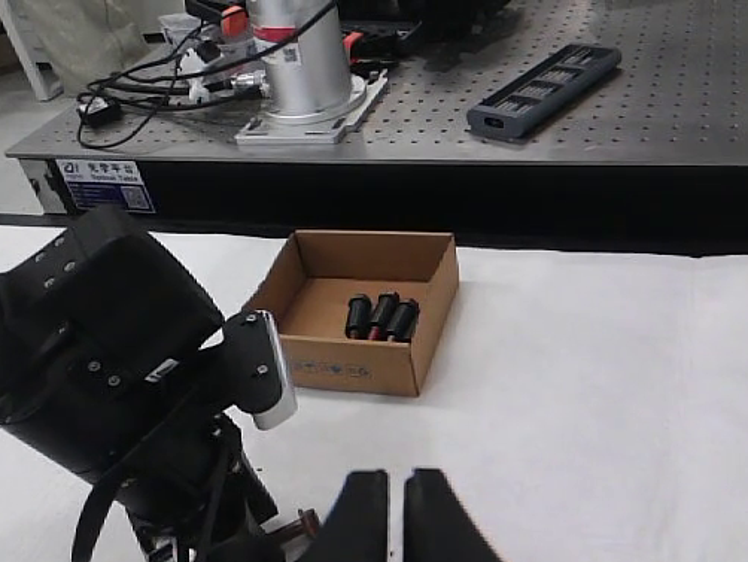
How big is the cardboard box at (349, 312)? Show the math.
Real span ~ 15.2 cm
Endpoints: (267, 309), (447, 316)
Apparent span = sqrt((447 - 267)**2 + (316 - 309)**2) = 180 px
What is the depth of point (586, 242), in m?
0.682
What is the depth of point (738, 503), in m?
0.423
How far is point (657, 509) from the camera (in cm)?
42.8
